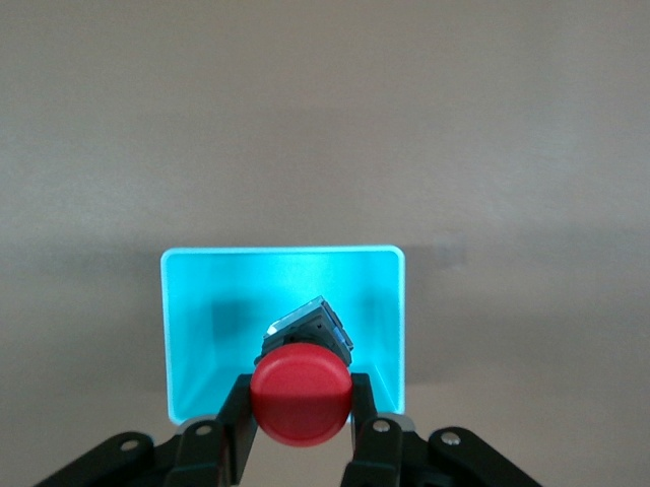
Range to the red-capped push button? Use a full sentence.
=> Along the camera's viewing axis, the red-capped push button is 145 mm out.
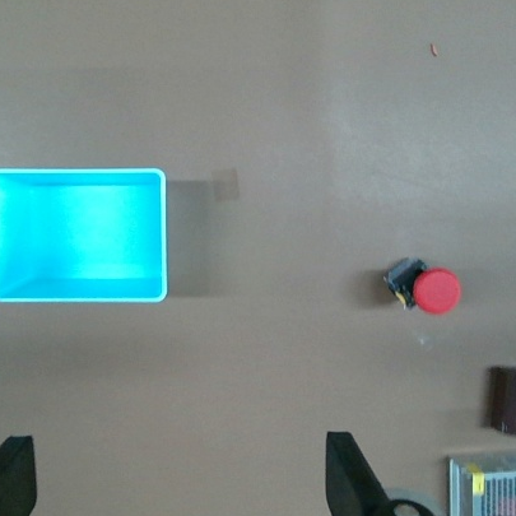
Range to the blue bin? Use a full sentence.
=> Along the camera's viewing axis, the blue bin is 472 mm out.
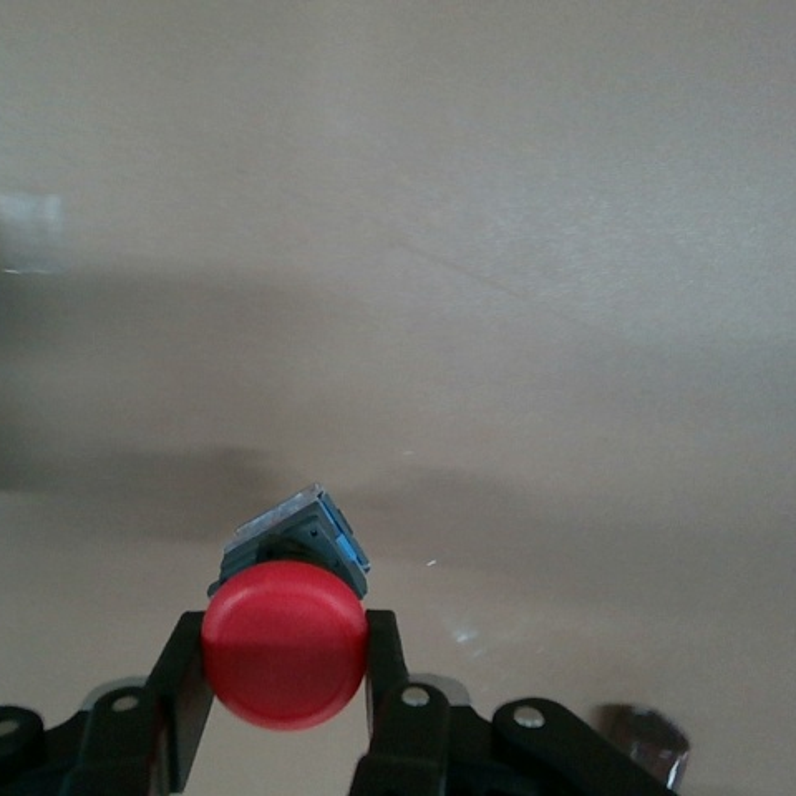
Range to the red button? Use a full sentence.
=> Along the camera's viewing axis, the red button is 144 mm out.
